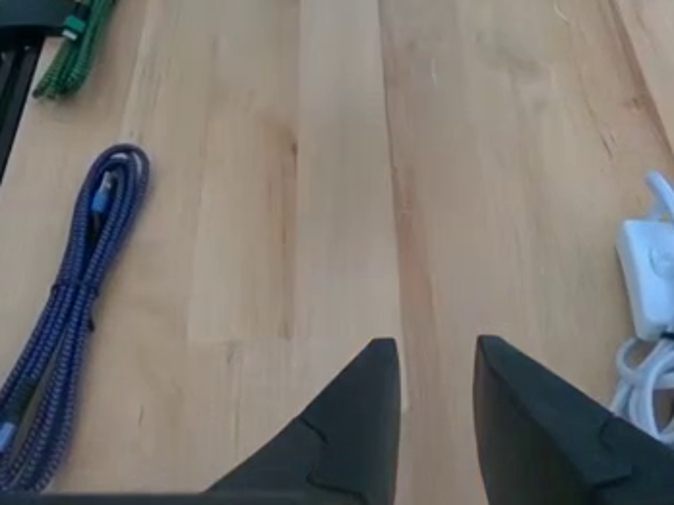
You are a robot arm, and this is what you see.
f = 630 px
[request] Estimate how far from the lens the point at column 673, row 124 is. (in cm)
[reply] From the lens, the point at column 673, row 124 is about 30.5 cm away.
[request] Could you estimate how far the point at column 558, row 312 is from the camera (cm)?
[reply] From the viewpoint of this photo, the point at column 558, row 312 is 26.1 cm away.
[request] From where this photo was taken, how far away is the point at column 202, row 465 (cm)?
[reply] The range from the camera to the point at column 202, row 465 is 24.4 cm.
[request] Tell me the distance from the viewpoint to the point at column 531, row 488. (in cm)
[reply] The image puts the point at column 531, row 488 at a depth of 7.8 cm.
[request] What is the distance between the camera and the point at column 130, row 478 (cm)?
[reply] The point at column 130, row 478 is at a depth of 24.5 cm.
[request] From the camera, how far is the point at column 35, row 180 (cm)?
[reply] The z-distance from the camera to the point at column 35, row 180 is 32.4 cm.
[request] Let me know whether the point at column 254, row 49 is farther from the camera than 26 cm.
[reply] yes
[request] Give an estimate of the distance between the point at column 531, row 488 and the point at column 673, row 124. (in cm)
[reply] The straight-line distance between the point at column 531, row 488 and the point at column 673, row 124 is 28.5 cm.
